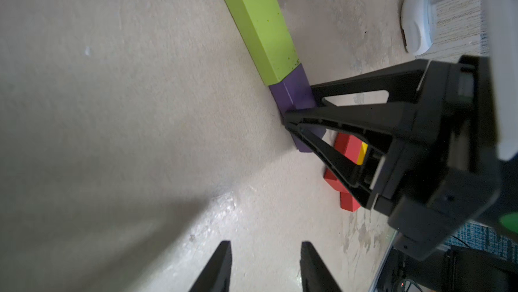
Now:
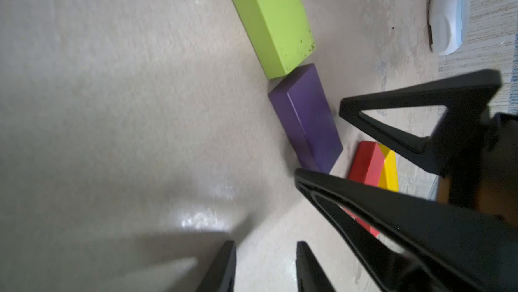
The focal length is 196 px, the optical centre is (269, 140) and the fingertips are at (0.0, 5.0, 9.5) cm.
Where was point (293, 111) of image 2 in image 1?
[287, 95]
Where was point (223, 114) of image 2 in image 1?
[226, 96]
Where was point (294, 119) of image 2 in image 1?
[287, 100]
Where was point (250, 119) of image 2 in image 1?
[246, 101]
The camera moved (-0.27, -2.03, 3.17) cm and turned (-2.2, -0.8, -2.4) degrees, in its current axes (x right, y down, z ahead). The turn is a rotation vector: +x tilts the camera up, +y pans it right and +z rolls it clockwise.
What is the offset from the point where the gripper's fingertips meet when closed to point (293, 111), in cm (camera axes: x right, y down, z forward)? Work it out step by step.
In image 1: (287, 95)
Lens distortion: small, but non-square pixels can throw off triangulation
Depth by eye ≈ 10.4 cm
Right of the camera = (x - centre x) * depth / focal length = (293 - 269) * 10.4 / 196 = 1.3 cm
Down from the camera = (y - centre y) * depth / focal length = (111 - 140) * 10.4 / 196 = -1.5 cm
Offset = (right, down, depth) - fingertips = (1.3, -1.5, 10.4) - (0.0, 5.0, 9.5) = (1.3, -6.5, 0.9) cm
Would closing now pinch that exact spot? no
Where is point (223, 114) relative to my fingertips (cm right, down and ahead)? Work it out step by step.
In image 1: (226, 96)
Lens distortion: small, but non-square pixels can throw off triangulation
Depth by eye ≈ 9.0 cm
Right of the camera = (x - centre x) * depth / focal length = (223 - 269) * 9.0 / 196 = -2.1 cm
Down from the camera = (y - centre y) * depth / focal length = (114 - 140) * 9.0 / 196 = -1.2 cm
Offset = (right, down, depth) - fingertips = (-2.1, -1.2, 9.0) - (0.0, 5.0, 9.5) = (-2.1, -6.2, -0.5) cm
Would closing now pinch that exact spot? no
